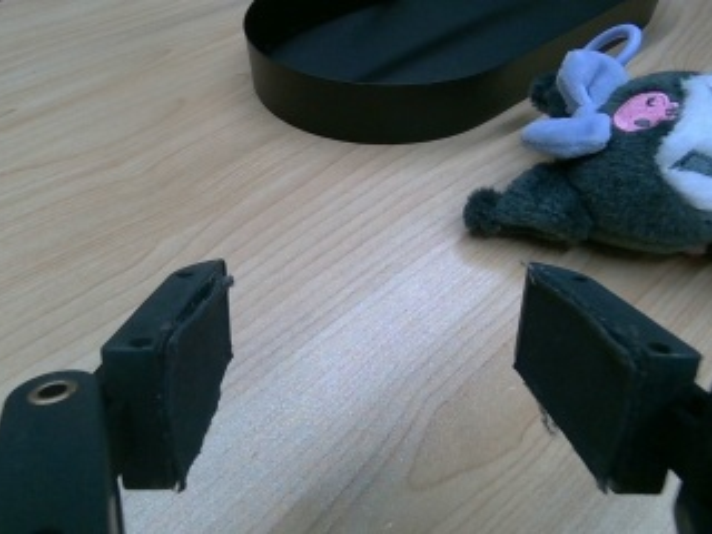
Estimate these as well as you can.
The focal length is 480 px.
[INFO] plush pixel: <659, 176>
[INFO] true distance the spot at <34, 270> to the spot at <265, 201> (centimetres): 9
[INFO] greater camera distance (the spot at <314, 341>, the spot at <501, 450>): spot at <314, 341>
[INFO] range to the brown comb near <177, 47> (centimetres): not in view
